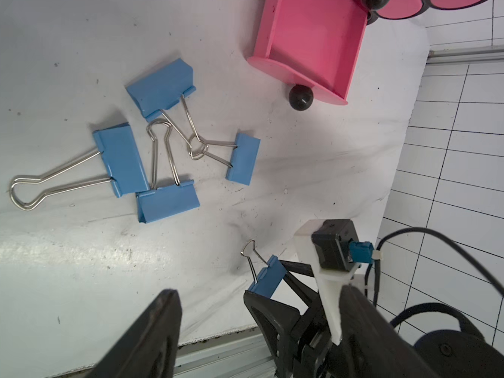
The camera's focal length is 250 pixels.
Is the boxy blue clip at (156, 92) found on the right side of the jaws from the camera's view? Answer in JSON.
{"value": false}
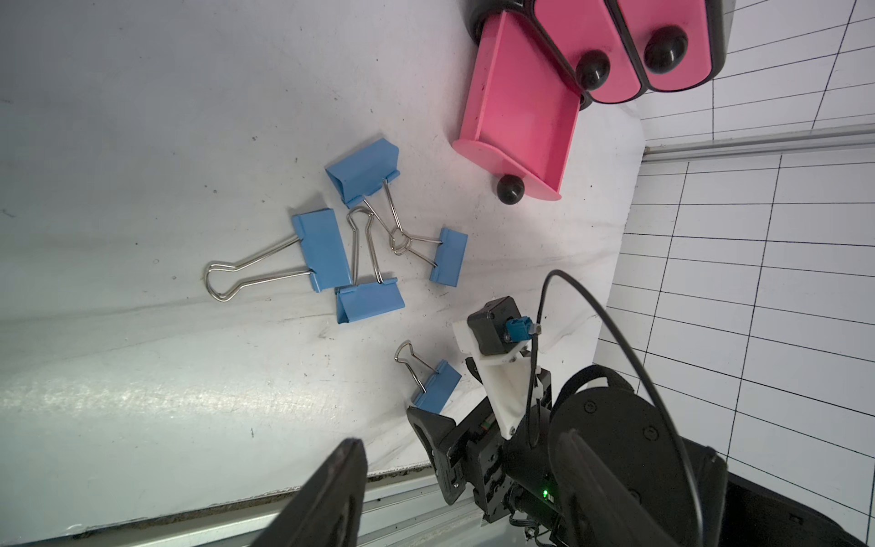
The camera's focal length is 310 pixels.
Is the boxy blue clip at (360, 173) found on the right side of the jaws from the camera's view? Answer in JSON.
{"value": false}
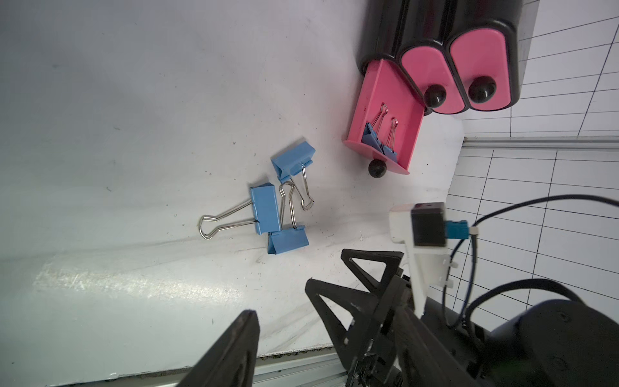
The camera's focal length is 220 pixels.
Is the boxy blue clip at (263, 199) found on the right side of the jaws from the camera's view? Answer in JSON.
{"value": false}
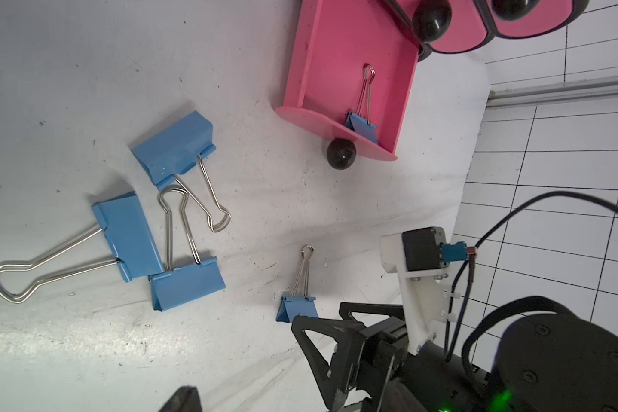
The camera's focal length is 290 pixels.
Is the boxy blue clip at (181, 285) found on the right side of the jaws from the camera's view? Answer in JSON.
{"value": false}
